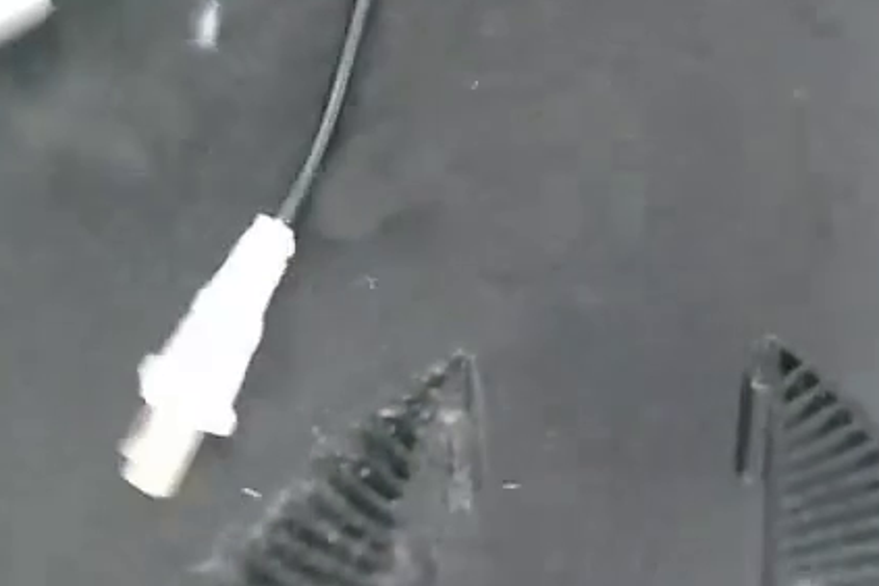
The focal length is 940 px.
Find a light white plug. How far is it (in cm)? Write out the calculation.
Pixel: (192, 381)
Edges: (154, 495), (241, 235)
Size in the image = sqrt((241 - 154)^2 + (495 - 235)^2) = 274 px
True size: about 5.4 cm
Depth = focal length * true size / size in the image = 940 * 5.4 / 274 = 18.5 cm
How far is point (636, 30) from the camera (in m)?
0.214
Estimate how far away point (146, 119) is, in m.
0.175
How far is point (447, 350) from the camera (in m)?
0.207
